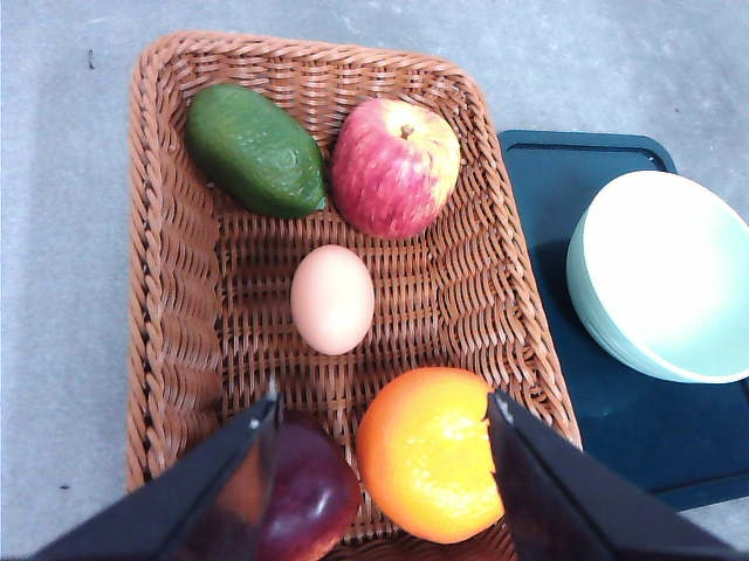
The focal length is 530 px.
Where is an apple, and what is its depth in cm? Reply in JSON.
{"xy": [396, 154], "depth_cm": 26.8}
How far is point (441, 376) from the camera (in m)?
0.25
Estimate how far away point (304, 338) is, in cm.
27.0
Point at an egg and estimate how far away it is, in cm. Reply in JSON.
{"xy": [331, 285], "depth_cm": 26.7}
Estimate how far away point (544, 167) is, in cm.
40.2
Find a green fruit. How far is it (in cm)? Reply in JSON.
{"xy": [248, 145], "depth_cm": 26.9}
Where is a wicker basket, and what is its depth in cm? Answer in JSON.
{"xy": [459, 304], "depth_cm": 31.2}
